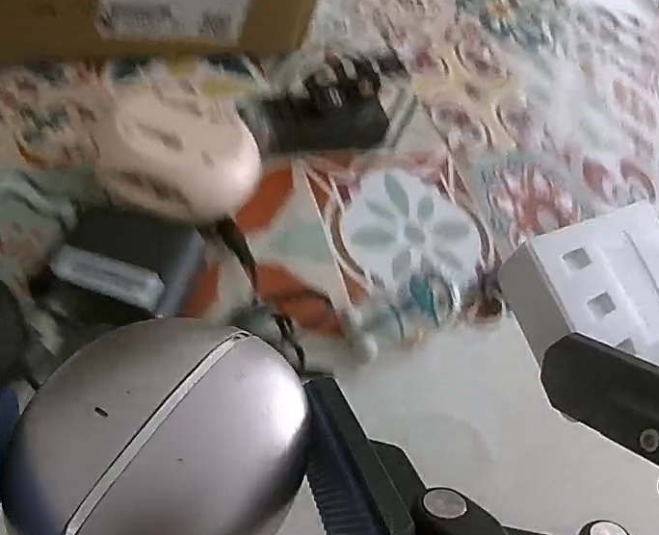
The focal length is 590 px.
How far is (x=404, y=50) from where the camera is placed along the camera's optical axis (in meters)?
0.37

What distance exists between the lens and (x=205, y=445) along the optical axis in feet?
0.30

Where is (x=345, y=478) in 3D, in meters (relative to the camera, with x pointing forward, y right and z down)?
(0.094, 0.004, 0.034)

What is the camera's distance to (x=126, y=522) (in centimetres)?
8.5

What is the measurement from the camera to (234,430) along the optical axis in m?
0.10

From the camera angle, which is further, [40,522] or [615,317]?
[615,317]

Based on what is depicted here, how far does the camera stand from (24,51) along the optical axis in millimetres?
255

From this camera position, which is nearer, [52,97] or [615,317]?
[615,317]

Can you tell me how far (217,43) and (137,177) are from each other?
0.395 feet

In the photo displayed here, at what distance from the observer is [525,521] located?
22.6 cm

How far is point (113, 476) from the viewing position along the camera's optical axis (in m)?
0.09

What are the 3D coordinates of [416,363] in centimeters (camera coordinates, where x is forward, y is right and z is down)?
(24.8, 3.8, 4.0)

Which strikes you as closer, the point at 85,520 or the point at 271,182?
the point at 85,520

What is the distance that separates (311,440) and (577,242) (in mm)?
97

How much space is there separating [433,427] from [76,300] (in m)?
0.15

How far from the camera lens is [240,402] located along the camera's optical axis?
0.10 meters
